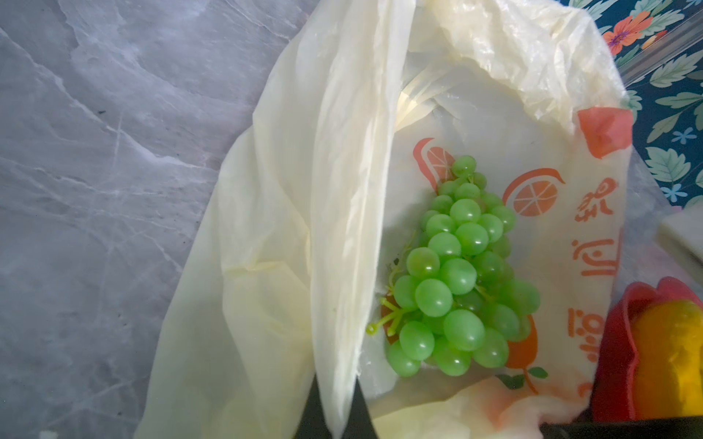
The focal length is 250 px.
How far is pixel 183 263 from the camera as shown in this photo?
131 millimetres

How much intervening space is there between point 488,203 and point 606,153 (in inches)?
2.60

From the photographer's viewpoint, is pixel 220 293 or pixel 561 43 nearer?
pixel 220 293

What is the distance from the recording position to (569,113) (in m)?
0.16

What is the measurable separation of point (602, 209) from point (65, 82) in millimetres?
323

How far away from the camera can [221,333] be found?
4.87 inches

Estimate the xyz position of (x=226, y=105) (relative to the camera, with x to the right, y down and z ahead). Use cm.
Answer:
(-8.0, -7.8, 17.6)

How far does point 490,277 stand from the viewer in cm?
15.3

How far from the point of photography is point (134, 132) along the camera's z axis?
14.6 centimetres

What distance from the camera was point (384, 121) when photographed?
0.07 meters

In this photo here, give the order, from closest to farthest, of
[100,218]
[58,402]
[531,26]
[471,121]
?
[58,402], [100,218], [531,26], [471,121]

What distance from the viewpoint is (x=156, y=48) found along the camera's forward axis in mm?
172

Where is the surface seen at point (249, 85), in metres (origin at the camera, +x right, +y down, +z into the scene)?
(-0.068, -0.099, 0.190)

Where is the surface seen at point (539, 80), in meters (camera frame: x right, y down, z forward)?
(0.133, -0.087, 0.162)

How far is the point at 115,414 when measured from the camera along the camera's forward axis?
10.3 centimetres

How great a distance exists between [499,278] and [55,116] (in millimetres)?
272

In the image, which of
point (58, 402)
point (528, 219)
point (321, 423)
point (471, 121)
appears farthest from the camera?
point (471, 121)

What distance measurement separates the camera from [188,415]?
0.359 ft

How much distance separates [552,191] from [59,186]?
0.30m

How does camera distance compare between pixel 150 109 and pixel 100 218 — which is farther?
pixel 150 109

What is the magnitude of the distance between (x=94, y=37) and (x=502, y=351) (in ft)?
0.99

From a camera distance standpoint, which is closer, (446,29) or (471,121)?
(446,29)

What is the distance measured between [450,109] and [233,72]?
183 millimetres
